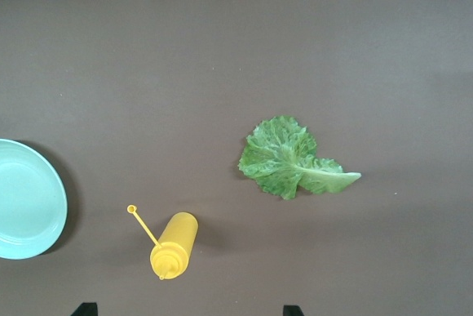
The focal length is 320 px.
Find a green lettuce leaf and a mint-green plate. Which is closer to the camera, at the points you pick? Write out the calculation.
Green lettuce leaf: at (290, 160), depth ≈ 47.4 cm
Mint-green plate: at (4, 198), depth ≈ 52.3 cm
Comparison: 47.4 < 52.3
Answer: green lettuce leaf
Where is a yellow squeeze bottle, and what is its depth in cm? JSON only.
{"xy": [173, 246], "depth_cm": 38.5}
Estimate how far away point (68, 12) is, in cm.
46.0
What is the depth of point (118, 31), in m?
0.463
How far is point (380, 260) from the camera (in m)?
0.523
